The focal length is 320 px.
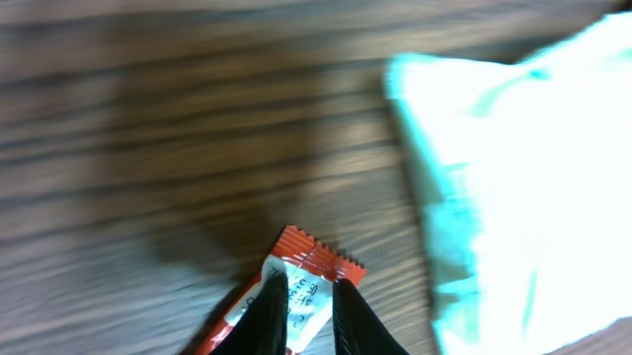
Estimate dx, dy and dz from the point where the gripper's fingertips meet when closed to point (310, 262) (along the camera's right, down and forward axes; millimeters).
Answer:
(-1, -9, 2)

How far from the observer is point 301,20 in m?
0.074

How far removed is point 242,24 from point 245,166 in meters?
0.033

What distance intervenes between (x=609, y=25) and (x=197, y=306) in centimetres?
14.9

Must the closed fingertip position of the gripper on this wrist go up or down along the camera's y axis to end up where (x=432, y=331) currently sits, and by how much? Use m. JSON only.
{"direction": "down", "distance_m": 0.028}

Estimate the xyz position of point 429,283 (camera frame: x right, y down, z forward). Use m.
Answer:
(0.042, 0.039, 0.117)

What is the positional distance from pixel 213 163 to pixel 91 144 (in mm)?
27

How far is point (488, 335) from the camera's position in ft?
0.392

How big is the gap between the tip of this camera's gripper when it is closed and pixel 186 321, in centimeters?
3.9

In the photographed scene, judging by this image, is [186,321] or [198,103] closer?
[198,103]

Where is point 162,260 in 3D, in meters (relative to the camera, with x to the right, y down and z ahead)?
(-0.041, 0.023, 0.086)

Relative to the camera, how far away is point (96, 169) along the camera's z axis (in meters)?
0.073

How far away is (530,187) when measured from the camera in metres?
0.101

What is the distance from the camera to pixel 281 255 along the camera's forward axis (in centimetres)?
9.4

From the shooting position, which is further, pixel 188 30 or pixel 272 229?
pixel 272 229

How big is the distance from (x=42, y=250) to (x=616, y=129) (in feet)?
0.544

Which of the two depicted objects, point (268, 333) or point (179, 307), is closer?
point (268, 333)

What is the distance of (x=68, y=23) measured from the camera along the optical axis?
6.3 cm

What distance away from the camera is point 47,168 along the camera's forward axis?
0.070 m

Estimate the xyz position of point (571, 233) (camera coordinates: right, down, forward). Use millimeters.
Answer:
(87, 19, 107)

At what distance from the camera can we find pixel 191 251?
0.087m

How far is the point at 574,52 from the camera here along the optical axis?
9.5cm

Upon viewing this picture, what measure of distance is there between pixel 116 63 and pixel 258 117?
3.2 centimetres

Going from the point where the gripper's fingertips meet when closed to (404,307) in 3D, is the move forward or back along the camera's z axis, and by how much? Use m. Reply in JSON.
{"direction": "forward", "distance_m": 0.023}

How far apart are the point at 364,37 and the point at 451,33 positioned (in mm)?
25
